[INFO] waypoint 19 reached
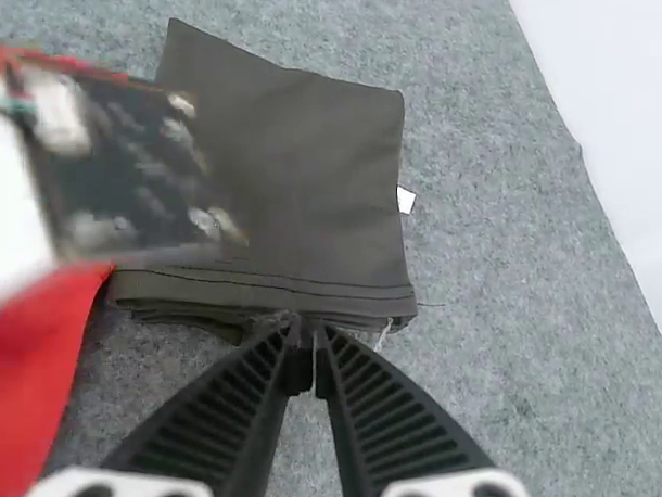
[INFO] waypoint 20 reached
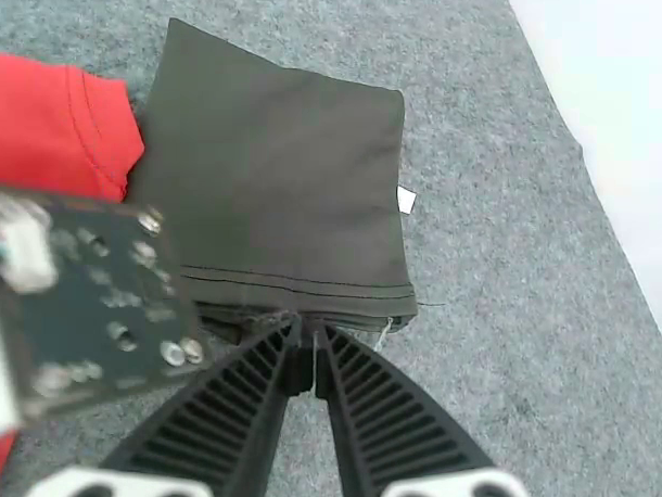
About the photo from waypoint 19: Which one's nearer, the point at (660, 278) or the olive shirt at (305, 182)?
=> olive shirt at (305, 182)
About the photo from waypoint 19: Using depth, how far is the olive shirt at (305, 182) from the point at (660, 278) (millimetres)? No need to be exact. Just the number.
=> 341
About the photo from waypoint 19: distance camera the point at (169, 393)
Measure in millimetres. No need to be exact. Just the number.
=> 223
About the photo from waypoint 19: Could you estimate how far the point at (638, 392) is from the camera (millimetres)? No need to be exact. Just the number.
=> 380
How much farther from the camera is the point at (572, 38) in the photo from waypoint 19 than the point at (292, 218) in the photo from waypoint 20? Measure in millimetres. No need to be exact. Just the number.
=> 196
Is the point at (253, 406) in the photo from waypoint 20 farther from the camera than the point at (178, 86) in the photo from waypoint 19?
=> no
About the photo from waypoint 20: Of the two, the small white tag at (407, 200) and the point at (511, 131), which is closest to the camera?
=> small white tag at (407, 200)
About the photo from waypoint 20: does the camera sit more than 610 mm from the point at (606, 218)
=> no
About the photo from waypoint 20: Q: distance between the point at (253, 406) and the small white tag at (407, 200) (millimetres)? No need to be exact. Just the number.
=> 222
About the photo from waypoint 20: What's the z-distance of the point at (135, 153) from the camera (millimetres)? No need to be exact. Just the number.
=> 229
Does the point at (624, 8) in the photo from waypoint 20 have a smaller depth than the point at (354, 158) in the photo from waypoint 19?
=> no
